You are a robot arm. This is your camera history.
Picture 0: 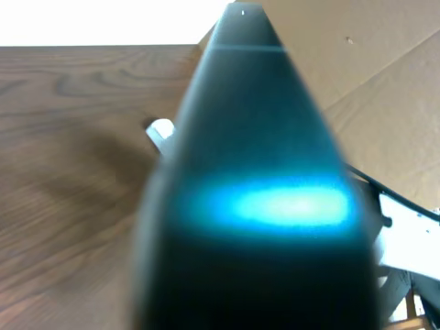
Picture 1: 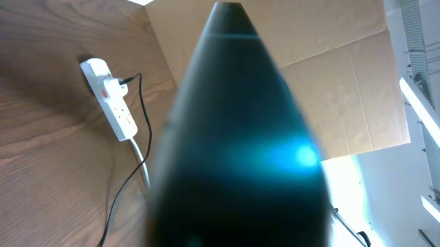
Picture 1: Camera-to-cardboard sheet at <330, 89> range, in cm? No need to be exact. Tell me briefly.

I'd say 81 centimetres.

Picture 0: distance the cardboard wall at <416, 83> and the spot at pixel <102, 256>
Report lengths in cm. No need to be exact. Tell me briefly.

That's roughly 80 centimetres.

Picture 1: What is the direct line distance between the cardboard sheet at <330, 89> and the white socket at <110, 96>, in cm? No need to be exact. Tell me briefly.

About 72 centimetres, straight-line.

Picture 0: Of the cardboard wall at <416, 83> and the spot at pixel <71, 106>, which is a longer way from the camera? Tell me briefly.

The cardboard wall at <416, 83> sits farther back.

